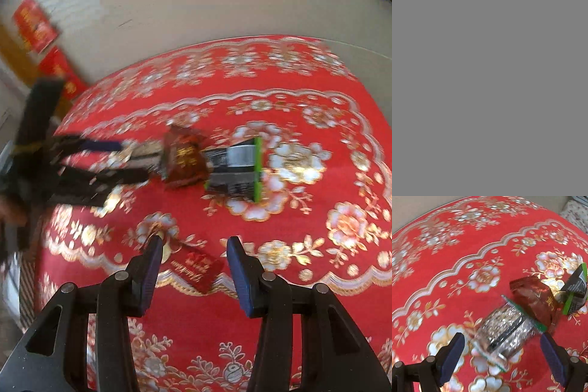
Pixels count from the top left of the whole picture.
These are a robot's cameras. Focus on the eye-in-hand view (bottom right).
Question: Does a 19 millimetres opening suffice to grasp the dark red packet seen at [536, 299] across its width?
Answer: No.

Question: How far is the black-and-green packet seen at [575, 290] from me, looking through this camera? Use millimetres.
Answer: Around 130 millimetres.

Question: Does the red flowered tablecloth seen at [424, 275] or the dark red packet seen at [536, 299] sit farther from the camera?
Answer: The red flowered tablecloth.

